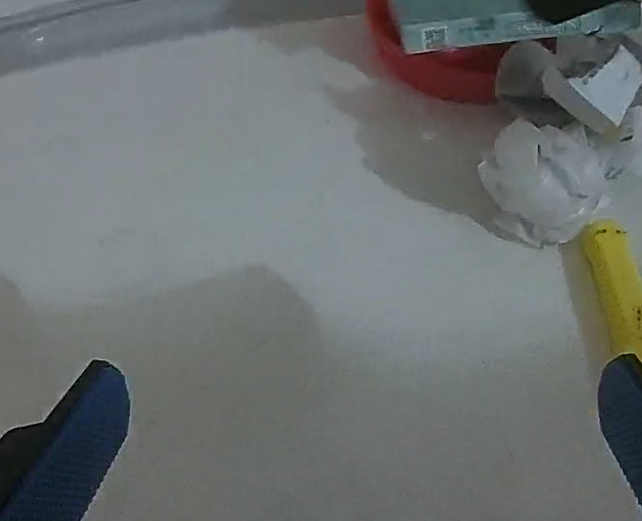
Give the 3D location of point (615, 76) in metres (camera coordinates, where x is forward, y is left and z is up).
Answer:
(0.182, -0.102, 0.062)

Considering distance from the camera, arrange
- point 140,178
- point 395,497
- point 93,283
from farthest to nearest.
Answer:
point 140,178, point 93,283, point 395,497

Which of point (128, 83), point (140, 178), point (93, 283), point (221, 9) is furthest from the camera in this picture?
point (221, 9)

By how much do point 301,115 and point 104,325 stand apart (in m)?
0.113

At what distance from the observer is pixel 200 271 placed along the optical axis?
195mm

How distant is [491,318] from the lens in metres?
0.187

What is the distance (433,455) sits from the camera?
163mm

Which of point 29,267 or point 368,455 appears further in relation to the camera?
point 29,267

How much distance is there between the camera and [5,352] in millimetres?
174

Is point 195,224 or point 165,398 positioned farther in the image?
point 195,224

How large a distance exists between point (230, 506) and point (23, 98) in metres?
0.194

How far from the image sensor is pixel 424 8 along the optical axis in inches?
8.87

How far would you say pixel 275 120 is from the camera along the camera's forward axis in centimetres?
23.3

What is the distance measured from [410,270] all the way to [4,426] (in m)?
0.141

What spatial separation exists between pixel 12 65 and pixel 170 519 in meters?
0.218

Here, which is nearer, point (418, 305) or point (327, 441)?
point (327, 441)

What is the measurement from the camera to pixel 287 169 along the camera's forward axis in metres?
0.219

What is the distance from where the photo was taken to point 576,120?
0.179 m

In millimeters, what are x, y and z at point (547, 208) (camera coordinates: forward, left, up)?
(183, -73, 16)

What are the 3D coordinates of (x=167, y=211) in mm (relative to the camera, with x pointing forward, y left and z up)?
(207, 55, 17)

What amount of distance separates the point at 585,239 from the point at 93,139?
0.630ft

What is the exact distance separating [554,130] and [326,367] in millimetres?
103

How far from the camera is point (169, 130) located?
229 mm
